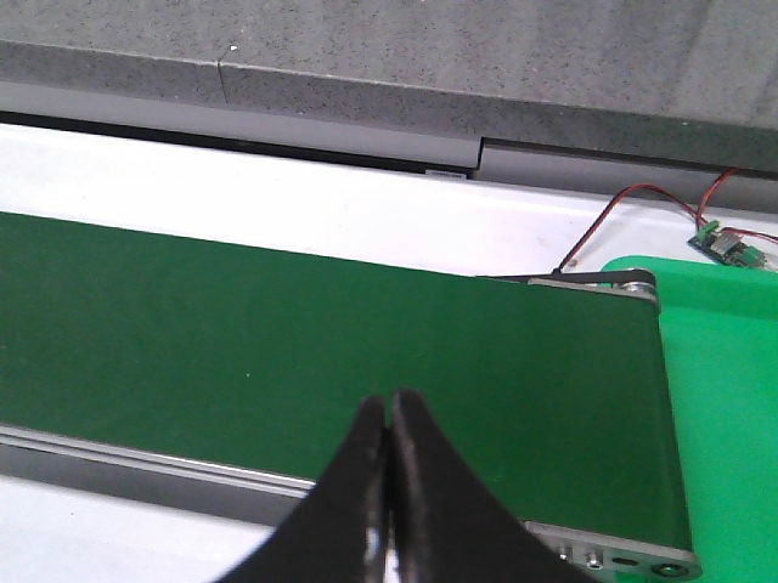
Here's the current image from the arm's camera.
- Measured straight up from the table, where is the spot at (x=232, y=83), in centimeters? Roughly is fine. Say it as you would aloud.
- eight centimetres
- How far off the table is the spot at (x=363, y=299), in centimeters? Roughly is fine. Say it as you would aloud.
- seven centimetres
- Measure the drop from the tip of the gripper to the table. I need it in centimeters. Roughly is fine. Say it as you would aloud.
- twenty-four centimetres
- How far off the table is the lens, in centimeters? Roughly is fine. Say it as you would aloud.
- thirty-four centimetres
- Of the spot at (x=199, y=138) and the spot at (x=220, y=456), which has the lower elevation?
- the spot at (x=199, y=138)
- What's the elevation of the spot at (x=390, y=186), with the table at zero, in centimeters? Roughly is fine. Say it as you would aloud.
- zero centimetres
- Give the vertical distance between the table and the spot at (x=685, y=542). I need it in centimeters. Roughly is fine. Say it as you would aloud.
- seven centimetres
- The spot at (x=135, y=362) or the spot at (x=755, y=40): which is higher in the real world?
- the spot at (x=755, y=40)
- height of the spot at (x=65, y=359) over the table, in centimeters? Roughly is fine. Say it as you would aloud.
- six centimetres
